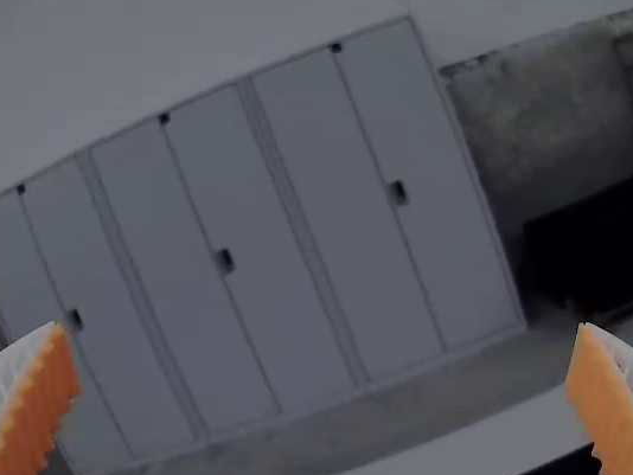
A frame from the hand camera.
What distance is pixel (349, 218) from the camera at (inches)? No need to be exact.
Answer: 137 in.
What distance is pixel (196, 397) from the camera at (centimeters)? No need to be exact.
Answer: 363 cm.
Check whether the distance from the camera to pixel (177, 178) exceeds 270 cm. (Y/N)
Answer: Y.
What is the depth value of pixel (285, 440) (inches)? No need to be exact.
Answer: 132 in.
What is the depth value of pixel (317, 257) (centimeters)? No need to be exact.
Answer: 351 cm.
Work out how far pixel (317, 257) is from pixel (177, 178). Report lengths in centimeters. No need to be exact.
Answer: 87 cm.
